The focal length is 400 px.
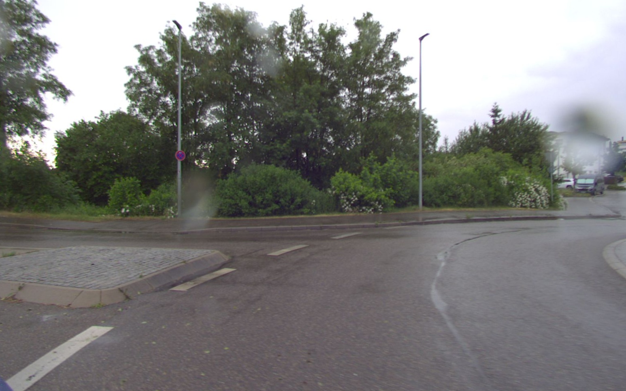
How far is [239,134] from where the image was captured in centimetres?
1991

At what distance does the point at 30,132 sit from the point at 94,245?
1404 centimetres

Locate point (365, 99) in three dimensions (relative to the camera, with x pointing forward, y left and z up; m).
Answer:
(23.62, -3.06, 5.48)

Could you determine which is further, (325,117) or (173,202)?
(325,117)

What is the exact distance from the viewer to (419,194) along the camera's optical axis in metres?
19.0

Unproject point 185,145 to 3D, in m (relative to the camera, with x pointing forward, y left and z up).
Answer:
(19.99, 6.36, 2.43)

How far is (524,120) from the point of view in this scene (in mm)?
35166

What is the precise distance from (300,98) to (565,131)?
69083 mm

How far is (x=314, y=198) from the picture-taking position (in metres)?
17.8

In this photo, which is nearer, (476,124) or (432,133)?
(476,124)

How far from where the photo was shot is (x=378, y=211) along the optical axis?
17885 millimetres

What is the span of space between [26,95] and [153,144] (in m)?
6.39

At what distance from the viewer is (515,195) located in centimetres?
2261

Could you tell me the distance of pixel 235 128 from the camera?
63.8 ft

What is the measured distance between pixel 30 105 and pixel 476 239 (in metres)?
23.7

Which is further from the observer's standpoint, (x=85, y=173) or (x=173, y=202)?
(x=85, y=173)

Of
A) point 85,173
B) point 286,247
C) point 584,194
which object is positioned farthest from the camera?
point 584,194

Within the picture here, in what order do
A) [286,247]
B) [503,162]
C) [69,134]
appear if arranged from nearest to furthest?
[286,247] < [69,134] < [503,162]

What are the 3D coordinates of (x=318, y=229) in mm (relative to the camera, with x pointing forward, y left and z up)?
(13238, -192, -1064)

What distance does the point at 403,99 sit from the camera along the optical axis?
23.5m

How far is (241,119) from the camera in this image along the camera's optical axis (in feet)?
68.3

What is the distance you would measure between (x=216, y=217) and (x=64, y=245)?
729cm

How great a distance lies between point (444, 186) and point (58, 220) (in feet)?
58.0
